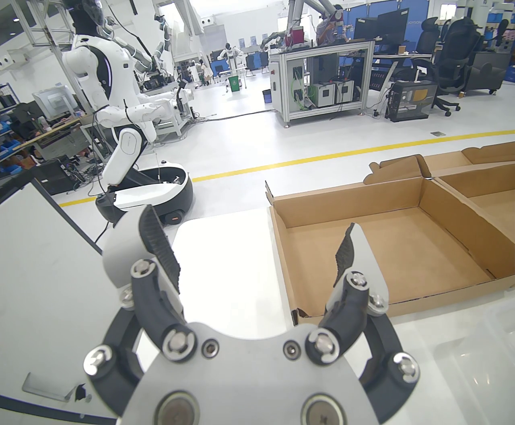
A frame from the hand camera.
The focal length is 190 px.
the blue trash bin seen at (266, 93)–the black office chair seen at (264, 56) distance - 218.8 cm.
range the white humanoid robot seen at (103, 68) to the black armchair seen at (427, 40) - 509.9 cm.
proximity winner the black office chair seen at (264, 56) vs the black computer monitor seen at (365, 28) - The black computer monitor.
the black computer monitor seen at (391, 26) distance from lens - 212.9 cm.
